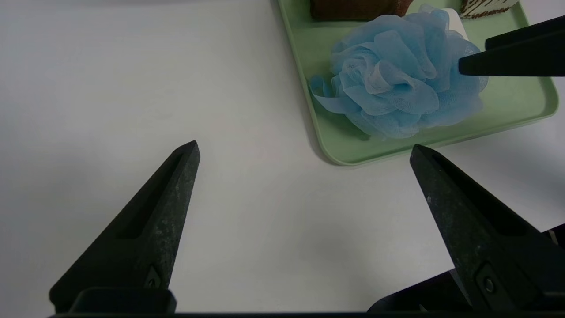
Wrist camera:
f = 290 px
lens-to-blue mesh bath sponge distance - 23cm.
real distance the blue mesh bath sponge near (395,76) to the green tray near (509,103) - 28cm.
